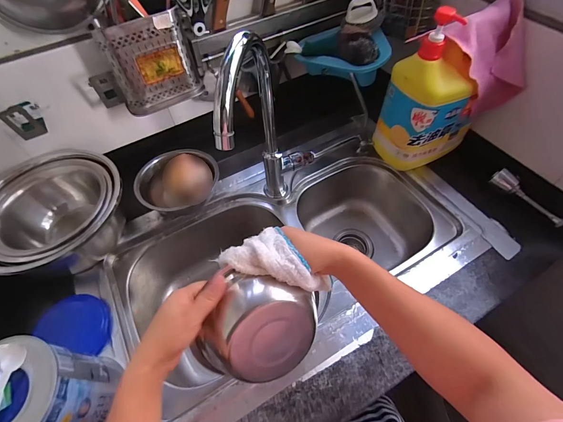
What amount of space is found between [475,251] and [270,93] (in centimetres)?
50.0

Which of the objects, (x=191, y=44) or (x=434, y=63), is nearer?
(x=434, y=63)

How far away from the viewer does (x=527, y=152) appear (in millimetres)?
650

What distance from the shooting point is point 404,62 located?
555mm

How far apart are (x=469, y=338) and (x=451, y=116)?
45.0 cm

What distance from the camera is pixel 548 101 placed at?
0.59m

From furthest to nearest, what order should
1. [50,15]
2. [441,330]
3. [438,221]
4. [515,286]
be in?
[438,221] → [515,286] → [50,15] → [441,330]

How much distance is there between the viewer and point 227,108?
34.3cm

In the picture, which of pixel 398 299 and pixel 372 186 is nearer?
pixel 398 299

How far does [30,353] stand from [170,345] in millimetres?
177

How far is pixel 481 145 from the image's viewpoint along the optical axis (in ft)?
2.26

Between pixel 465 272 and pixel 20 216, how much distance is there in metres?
0.85

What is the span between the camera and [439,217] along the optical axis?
0.67m

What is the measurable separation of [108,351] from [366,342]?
44.3 cm

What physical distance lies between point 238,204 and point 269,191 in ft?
0.26

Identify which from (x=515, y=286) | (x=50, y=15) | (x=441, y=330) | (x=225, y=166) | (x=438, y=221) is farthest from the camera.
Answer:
(x=225, y=166)

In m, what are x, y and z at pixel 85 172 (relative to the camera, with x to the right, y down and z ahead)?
(-0.395, -0.077, 0.603)

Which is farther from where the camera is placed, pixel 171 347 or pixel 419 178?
pixel 419 178

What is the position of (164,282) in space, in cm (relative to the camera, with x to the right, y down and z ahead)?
(-27.9, 16.9, 71.1)

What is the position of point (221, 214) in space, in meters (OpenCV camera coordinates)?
(-0.141, 0.007, 0.705)

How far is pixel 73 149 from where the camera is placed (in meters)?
0.64

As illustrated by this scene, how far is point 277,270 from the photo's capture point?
14.28 inches

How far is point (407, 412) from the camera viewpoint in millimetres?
923
